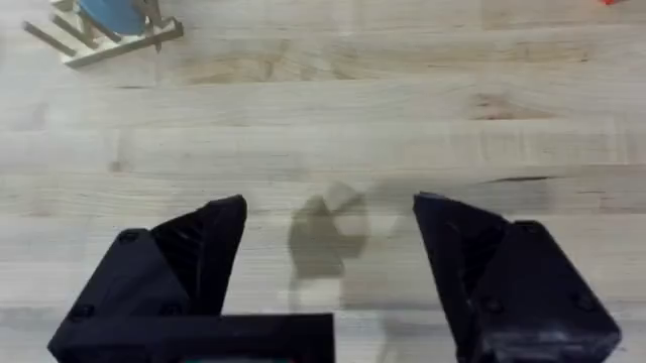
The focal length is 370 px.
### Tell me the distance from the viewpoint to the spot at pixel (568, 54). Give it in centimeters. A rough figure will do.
35

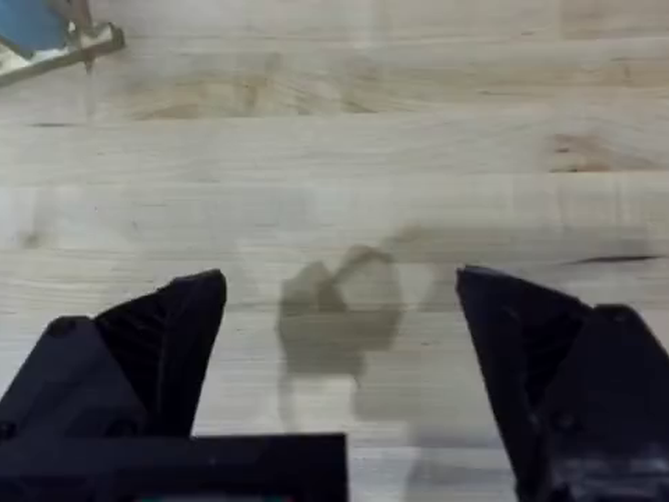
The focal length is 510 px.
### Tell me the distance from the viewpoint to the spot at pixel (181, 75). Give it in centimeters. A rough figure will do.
36

